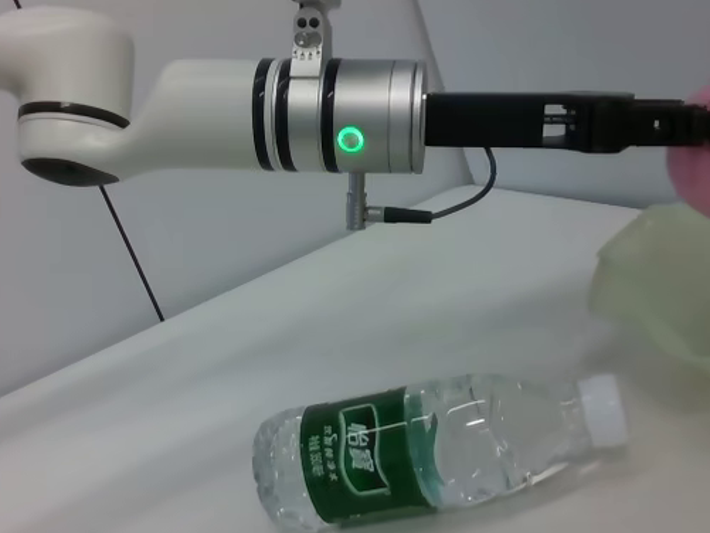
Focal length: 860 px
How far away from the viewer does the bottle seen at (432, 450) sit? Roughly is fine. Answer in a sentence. The estimated depth of the bottle seen at (432, 450) from the camera is 39 centimeters.
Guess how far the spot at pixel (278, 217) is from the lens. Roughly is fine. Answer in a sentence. Relative to the camera, the spot at pixel (278, 217) sits at a depth of 88 centimeters.
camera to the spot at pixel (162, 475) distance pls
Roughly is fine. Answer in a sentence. Relative to the camera, the spot at pixel (162, 475) sits at a depth of 55 centimeters.
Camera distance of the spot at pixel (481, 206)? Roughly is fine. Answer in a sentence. The camera's distance to the spot at pixel (481, 206) comes out to 85 centimeters.
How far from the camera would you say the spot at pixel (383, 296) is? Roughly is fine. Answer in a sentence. The spot at pixel (383, 296) is at a depth of 71 centimeters.
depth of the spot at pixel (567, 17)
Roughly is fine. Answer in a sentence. The range from the camera to the spot at pixel (567, 17) is 69 centimeters.
